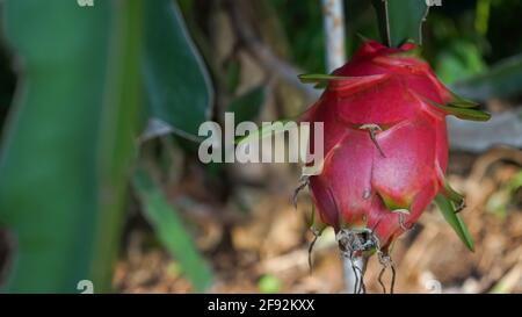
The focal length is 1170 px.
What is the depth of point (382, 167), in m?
0.624
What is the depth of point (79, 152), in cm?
71.4
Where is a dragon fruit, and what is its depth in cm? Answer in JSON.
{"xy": [383, 142], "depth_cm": 62.6}
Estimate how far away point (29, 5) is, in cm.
74.8
